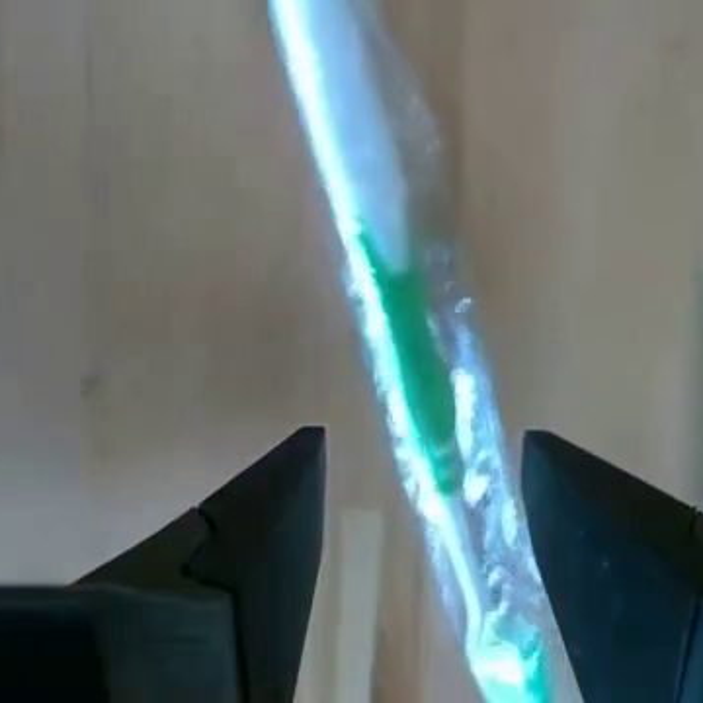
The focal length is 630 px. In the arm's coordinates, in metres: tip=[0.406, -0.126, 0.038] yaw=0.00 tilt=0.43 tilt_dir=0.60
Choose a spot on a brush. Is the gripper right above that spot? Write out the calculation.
Brush: at (401, 372)
Where the gripper would land: (382, 441)
Offset right in the image ~ 0.003 m
Offset up in the image ~ 0.014 m
Image right, in the arm's axes = (cos(yaw), sin(yaw)) = (cos(0.00), sin(0.00)) = (1.000, 0.000)
Image up, in the arm's axes = (-sin(yaw), cos(yaw)) = (0.000, 1.000)
Move = offset right * image right + offset up * image up = 0.003 * (1.000, 0.000) + 0.014 * (0.000, 1.000) = (0.003, 0.014) m
Target = tip + move = (0.406, -0.126) + (0.003, 0.014) = (0.409, -0.112) m
Distance to move = sqrt(0.003**2 + 0.014**2) = 0.014 m
Lined up (within 0.02 m)? 0.014 < 0.02, so yes
